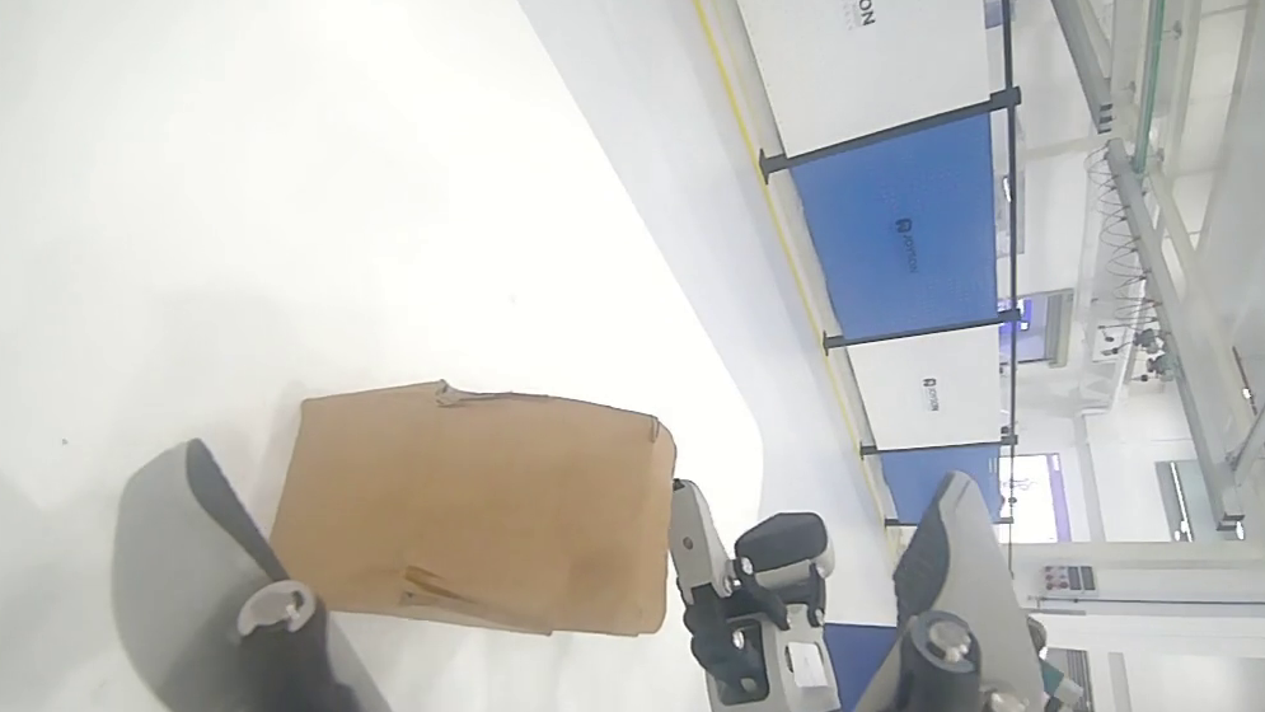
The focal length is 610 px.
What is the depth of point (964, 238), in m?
3.216
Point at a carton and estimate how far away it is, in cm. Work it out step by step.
Pixel: (474, 529)
Opposite edges: (461, 624), (488, 394)
Apparent span = √((488 - 461)² + (624 - 394)²) = 232 px
Real span ≈ 7.6 cm
Depth = focal length × real span / apparent span = 610 × 7.6 / 232 = 20.0 cm
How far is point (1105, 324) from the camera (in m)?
5.478
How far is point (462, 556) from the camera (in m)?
0.195
